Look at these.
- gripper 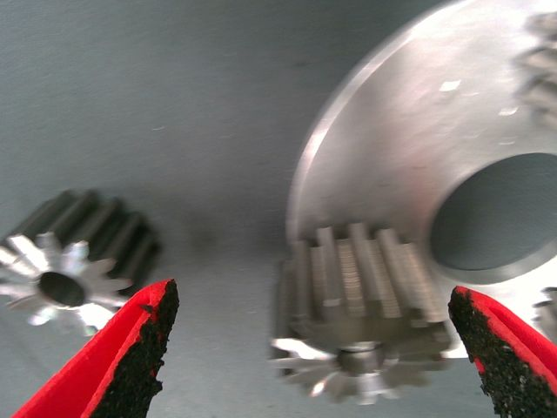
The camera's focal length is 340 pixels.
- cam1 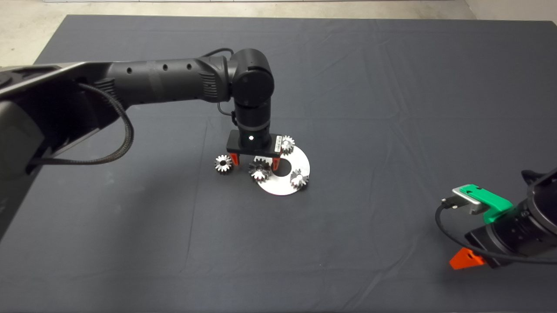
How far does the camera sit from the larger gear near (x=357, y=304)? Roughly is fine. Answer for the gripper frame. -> around 8 cm
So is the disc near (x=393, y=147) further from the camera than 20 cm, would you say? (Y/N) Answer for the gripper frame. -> N
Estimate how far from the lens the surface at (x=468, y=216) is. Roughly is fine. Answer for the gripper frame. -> around 11 cm
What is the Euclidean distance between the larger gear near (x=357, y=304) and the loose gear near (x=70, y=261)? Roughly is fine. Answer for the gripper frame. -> around 8 cm
